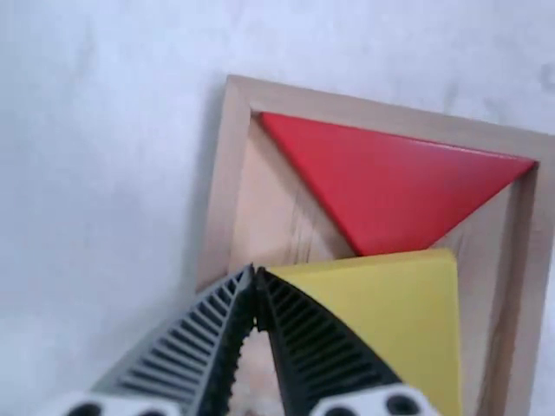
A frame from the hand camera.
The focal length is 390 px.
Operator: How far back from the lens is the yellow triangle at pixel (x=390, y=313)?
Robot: Depth: 12.4 cm.
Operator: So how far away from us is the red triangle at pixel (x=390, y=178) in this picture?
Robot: Roughly 13.4 cm.
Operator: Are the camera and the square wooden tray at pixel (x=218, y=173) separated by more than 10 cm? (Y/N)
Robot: Y.
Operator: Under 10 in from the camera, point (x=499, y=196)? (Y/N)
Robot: Y.
